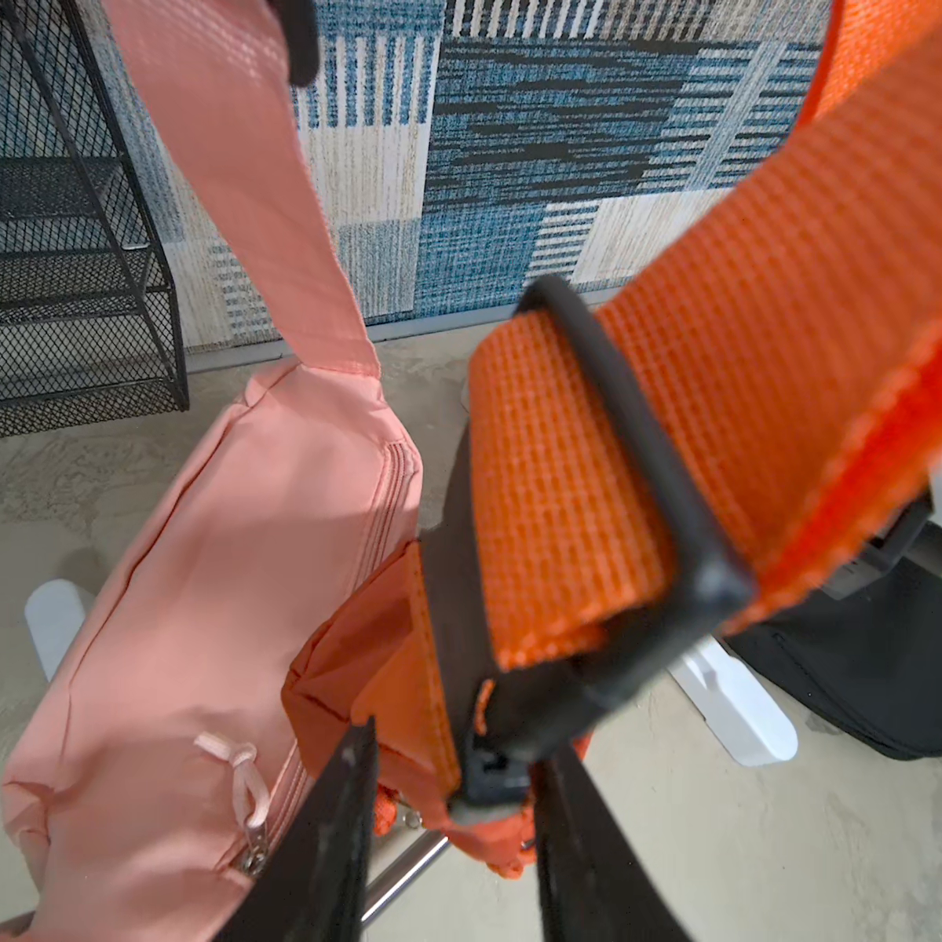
1. Determine the displacement, expressed in the gripper frame, that brings the fingertips to the pink bag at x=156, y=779. Spell it out.
left: one hundred thirty-one millimetres, then down: one hundred thirty-one millimetres, then forward: eighty-two millimetres
2. how far to the black buckle at x=533, y=708 from the fingertips
Spell it out.
thirty-eight millimetres
